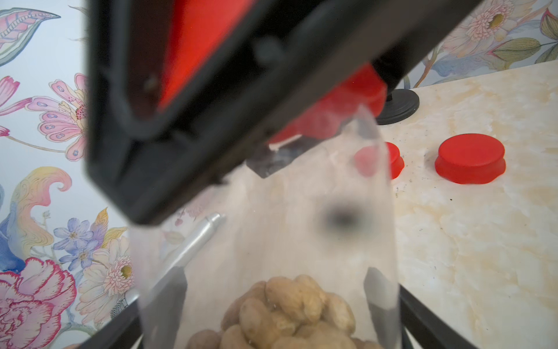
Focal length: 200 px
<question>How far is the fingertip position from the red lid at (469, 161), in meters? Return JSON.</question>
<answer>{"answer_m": 0.307}</answer>
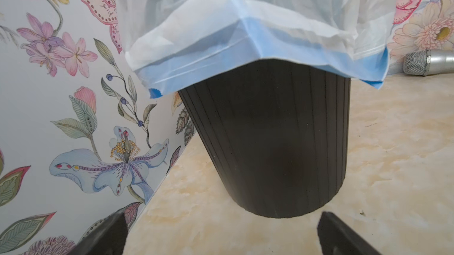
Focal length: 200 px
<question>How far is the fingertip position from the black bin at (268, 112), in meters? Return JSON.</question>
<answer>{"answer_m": 0.093}</answer>
